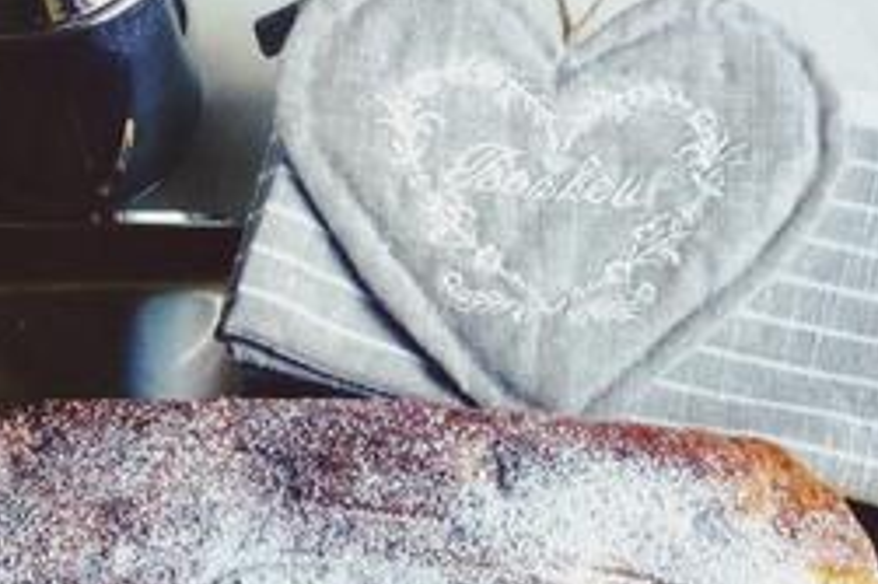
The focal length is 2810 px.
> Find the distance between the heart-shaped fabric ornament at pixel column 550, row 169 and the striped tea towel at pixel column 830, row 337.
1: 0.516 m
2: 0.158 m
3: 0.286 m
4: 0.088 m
4
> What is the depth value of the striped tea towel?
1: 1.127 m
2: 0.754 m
2
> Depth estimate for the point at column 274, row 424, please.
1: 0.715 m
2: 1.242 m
1
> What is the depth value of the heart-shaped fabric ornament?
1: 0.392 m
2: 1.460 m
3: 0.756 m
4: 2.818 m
3
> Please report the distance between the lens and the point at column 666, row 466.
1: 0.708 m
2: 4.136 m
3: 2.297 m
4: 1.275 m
1
